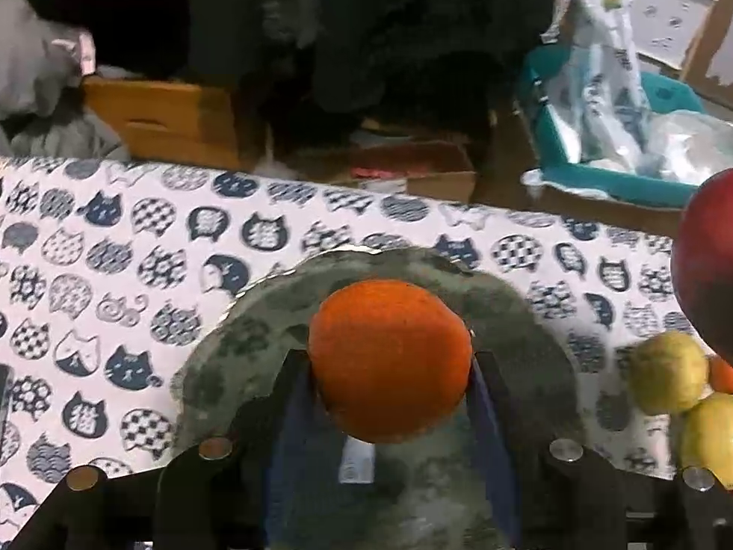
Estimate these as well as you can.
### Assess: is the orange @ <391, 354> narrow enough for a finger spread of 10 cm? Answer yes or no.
Yes.

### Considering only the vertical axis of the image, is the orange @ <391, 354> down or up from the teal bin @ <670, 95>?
Down.

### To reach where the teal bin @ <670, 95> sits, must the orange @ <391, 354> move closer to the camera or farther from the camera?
Farther.

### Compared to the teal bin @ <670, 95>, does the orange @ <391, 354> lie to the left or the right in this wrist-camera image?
Left.

